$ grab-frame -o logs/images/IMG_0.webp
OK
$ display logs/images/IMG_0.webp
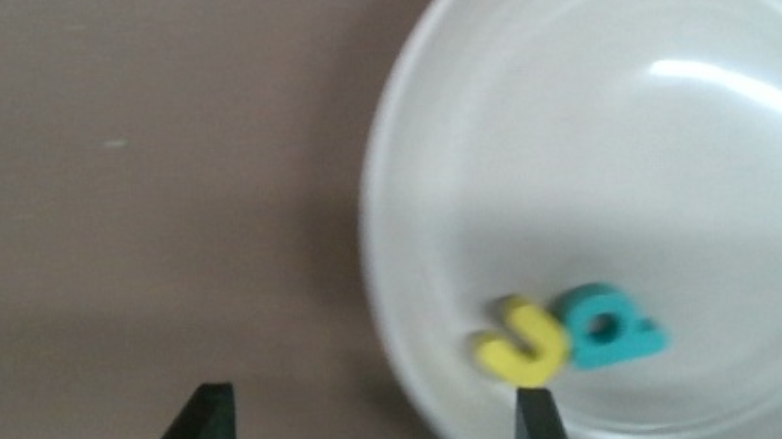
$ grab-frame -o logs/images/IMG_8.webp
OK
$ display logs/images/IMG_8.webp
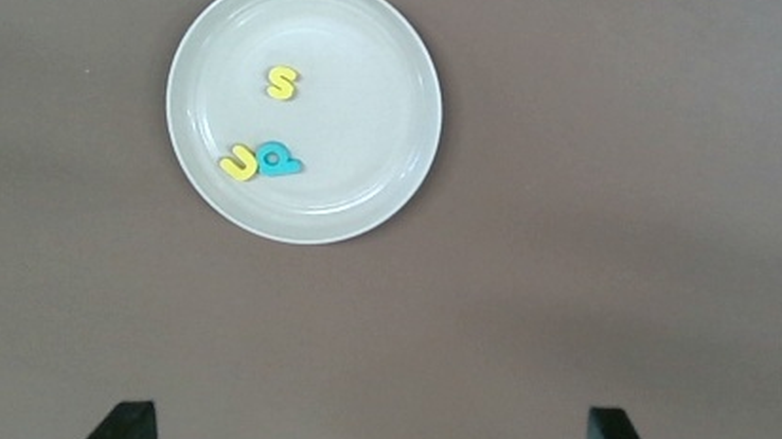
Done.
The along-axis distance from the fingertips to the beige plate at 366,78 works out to 0.39 m.
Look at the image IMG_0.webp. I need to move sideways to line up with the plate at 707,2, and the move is 0.10 m to the right.
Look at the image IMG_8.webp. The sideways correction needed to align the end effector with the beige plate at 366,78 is 0.03 m to the left.
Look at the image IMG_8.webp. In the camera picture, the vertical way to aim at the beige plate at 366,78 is up.
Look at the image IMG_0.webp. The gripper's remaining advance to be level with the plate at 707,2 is 0.07 m.
